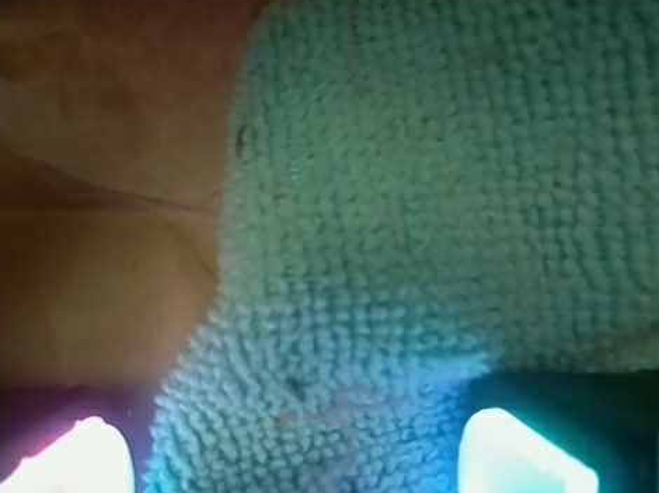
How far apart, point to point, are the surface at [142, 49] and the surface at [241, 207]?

1.1 in

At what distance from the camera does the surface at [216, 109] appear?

2.6 in

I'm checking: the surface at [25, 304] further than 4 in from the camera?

No

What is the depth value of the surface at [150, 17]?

2.4 in

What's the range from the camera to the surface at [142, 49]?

2.5 in

